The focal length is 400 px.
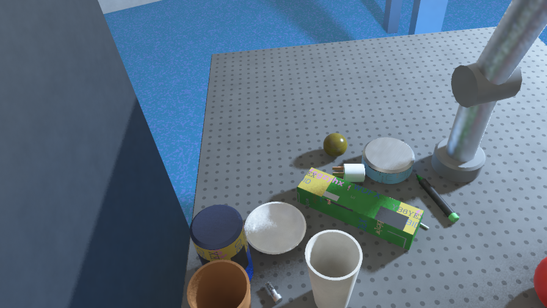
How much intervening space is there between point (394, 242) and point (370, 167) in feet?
0.43

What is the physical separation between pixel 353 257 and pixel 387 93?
45.7 cm

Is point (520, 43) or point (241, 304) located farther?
point (520, 43)

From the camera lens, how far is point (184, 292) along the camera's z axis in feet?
1.84

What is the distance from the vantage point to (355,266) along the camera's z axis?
47.9 centimetres

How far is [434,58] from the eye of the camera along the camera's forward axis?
2.995 feet

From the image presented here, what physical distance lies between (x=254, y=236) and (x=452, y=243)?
29.0 cm

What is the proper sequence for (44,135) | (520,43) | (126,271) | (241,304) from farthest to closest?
1. (126,271)
2. (44,135)
3. (520,43)
4. (241,304)

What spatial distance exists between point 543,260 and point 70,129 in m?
0.78

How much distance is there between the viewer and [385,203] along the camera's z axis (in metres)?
0.59

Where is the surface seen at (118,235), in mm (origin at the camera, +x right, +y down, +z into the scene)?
(-352, 186, 908)

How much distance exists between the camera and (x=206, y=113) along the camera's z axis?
0.84 metres

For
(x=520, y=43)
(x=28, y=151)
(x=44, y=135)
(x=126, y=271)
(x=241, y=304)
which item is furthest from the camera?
(x=126, y=271)

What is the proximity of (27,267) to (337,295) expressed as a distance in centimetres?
45.3

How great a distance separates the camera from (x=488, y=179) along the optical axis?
0.66m

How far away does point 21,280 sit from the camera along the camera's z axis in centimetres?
57.2

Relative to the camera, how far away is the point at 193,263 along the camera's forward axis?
591mm

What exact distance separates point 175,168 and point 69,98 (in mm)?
1197

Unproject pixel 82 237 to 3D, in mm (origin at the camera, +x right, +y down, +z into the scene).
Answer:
(-359, 156, 748)

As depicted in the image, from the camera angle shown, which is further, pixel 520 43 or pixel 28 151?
pixel 28 151

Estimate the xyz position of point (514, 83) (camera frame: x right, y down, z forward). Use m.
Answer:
(0.323, -0.094, 0.534)

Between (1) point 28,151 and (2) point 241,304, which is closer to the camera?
(2) point 241,304

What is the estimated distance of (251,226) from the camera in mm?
615
